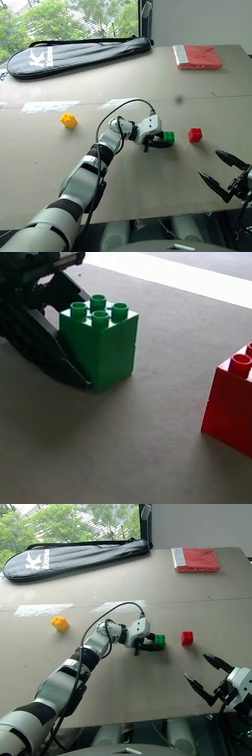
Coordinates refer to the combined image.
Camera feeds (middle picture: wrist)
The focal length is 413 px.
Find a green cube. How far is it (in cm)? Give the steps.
Location: (101, 345)
Edges: (73, 355), (138, 319)
Apparent size = √((138 - 73)² + (355 - 319)²) = 74 px
Actual size ≈ 4.1 cm
Depth = focal length × actual size / apparent size = 413 × 4.1 / 74 = 22.9 cm
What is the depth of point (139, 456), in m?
0.188
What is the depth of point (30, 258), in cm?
24.1
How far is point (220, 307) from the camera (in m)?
0.320
